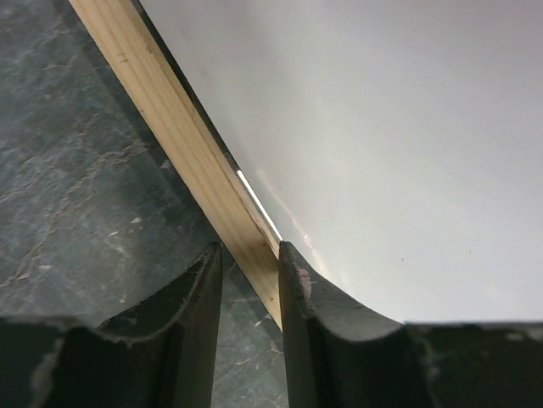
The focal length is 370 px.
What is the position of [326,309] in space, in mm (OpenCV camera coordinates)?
(12, 24, 83)

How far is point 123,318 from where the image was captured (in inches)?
2.96

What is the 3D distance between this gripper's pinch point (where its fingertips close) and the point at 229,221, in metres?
0.015

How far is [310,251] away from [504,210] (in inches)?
4.46

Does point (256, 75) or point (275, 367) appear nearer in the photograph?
point (256, 75)

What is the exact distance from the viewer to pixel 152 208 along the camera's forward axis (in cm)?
15.2

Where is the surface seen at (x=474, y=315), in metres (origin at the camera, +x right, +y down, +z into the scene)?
(0.112, 0.062, 0.207)

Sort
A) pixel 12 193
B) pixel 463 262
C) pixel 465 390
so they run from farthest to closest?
pixel 463 262 > pixel 12 193 > pixel 465 390

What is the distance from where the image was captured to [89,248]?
147 millimetres

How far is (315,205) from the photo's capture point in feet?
0.564

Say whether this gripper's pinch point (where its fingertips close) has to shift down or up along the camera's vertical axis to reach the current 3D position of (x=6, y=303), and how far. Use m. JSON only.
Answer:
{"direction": "down", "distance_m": 0.021}

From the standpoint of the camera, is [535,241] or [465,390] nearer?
[465,390]

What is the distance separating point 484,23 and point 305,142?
0.110 m

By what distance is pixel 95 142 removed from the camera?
0.142m

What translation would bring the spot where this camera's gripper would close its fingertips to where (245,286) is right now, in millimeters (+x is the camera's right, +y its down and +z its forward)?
(-3, 19, 19)

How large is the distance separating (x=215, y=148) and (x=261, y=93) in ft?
0.109

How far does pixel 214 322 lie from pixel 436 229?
5.22 inches

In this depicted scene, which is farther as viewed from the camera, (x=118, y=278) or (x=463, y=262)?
(x=463, y=262)

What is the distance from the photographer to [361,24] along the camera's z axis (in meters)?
0.167

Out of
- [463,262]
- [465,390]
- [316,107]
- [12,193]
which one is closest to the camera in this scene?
[465,390]

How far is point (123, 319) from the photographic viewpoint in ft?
0.247

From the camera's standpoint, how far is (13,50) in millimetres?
131

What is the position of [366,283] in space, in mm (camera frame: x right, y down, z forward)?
(47, 40, 185)

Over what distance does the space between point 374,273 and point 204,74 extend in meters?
0.123

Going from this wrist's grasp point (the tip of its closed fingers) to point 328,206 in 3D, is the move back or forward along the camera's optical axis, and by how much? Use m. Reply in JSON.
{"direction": "forward", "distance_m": 0.025}

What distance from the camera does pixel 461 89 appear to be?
18.6 cm

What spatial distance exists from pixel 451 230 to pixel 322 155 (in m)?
0.083
